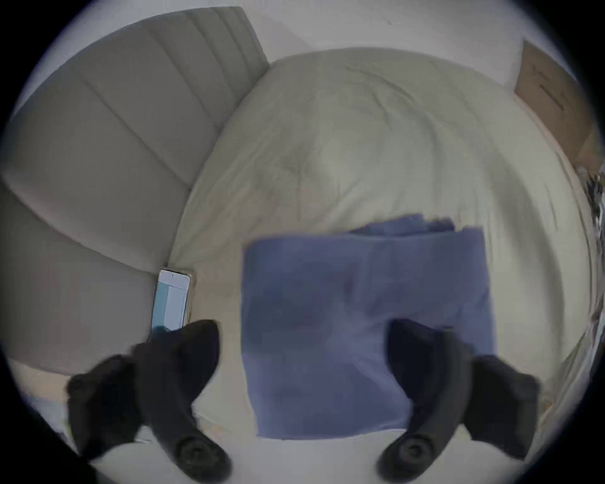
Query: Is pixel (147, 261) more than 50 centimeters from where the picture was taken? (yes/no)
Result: no
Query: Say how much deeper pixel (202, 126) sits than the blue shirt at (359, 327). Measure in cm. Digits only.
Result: 13.4
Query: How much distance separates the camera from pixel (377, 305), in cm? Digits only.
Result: 14.6
